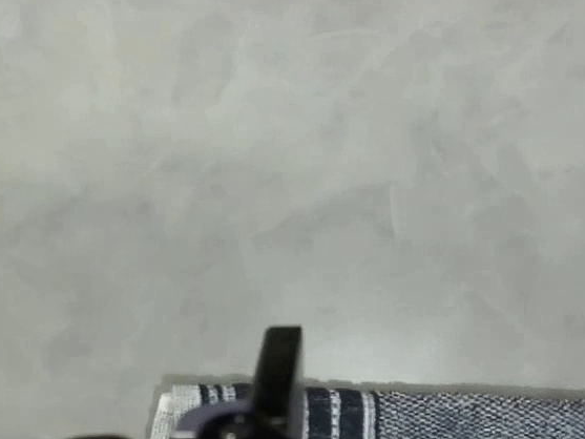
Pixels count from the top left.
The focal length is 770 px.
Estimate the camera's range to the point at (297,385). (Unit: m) 0.135 metres
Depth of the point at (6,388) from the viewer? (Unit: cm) 40.1 centimetres
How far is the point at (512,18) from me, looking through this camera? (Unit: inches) 17.1 inches
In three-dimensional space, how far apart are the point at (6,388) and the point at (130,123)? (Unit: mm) 147 millimetres
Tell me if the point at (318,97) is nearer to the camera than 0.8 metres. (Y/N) Y
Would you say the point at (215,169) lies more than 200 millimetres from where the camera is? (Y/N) Y
